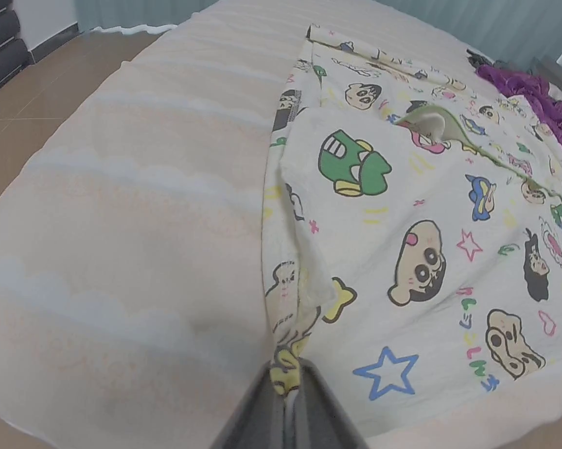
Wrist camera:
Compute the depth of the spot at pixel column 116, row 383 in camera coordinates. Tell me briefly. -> The spot at pixel column 116, row 383 sits about 7.5 centimeters away.
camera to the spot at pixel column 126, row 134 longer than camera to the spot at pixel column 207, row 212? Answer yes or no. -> Yes
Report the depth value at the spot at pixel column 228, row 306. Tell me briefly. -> 9.9 centimeters, roughly.
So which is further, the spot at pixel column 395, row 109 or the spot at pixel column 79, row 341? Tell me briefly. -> The spot at pixel column 395, row 109, I'd say.
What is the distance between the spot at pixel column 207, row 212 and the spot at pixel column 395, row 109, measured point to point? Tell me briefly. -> I get 17.5 centimeters.
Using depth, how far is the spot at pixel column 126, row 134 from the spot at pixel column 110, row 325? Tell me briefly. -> Close to 12.2 centimeters.
